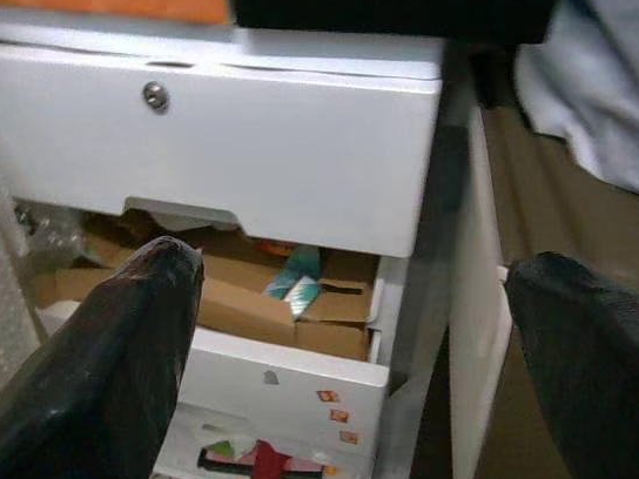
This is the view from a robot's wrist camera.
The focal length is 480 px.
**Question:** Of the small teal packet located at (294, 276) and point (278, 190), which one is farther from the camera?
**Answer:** small teal packet located at (294, 276)

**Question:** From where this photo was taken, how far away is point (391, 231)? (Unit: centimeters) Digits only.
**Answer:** 38.4

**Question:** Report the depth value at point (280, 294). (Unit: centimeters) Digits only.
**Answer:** 50.8

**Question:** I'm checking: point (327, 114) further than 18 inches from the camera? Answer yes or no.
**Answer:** no

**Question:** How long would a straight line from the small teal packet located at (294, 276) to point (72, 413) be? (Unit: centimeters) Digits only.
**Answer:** 46.5

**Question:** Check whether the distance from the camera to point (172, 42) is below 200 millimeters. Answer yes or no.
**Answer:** no

